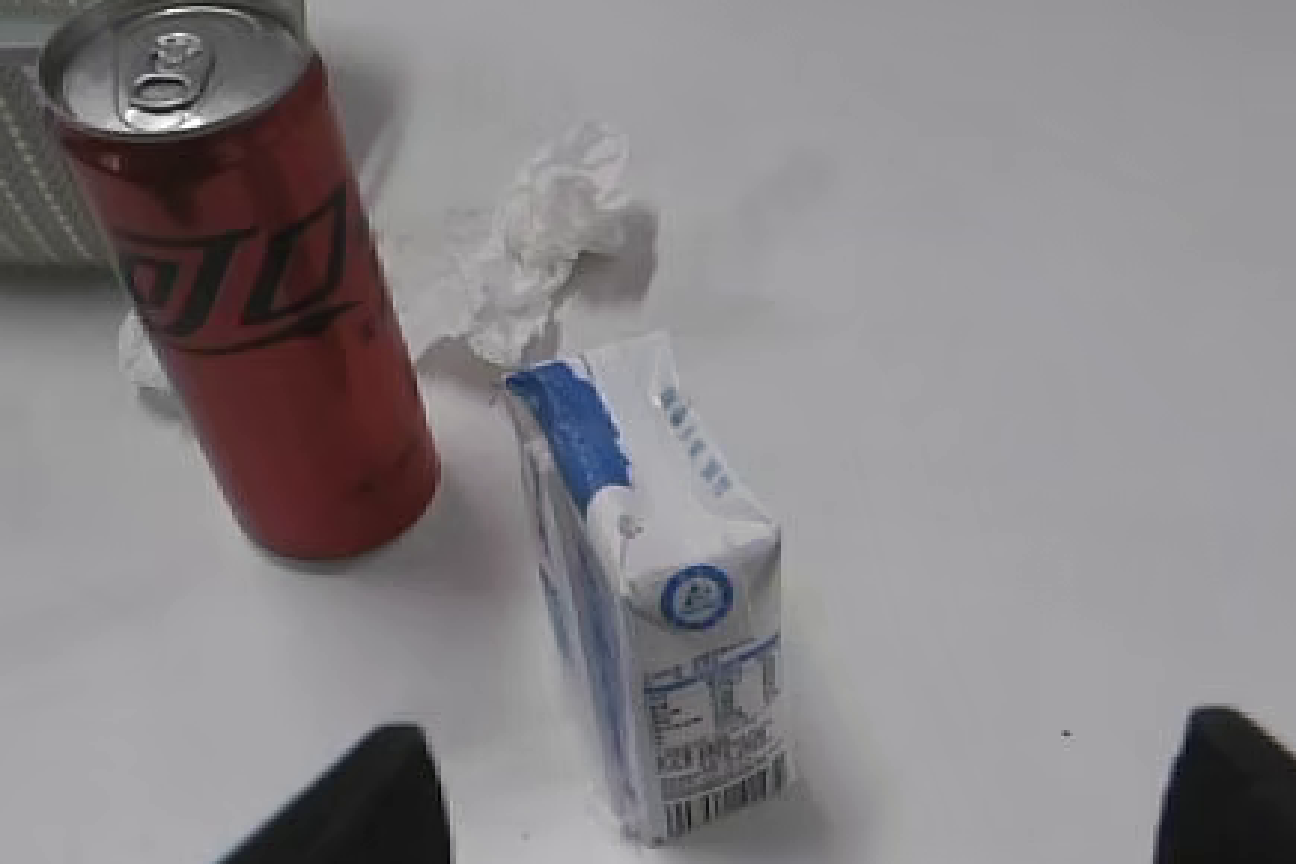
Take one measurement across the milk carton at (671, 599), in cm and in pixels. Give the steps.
Real span ≈ 11.2 cm
Edges: (601, 345), (730, 810)
Span in the image = √((730 − 601)² + (810 − 345)²) = 483 px
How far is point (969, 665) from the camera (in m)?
0.381
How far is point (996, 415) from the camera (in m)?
0.438
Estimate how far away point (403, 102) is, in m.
0.528
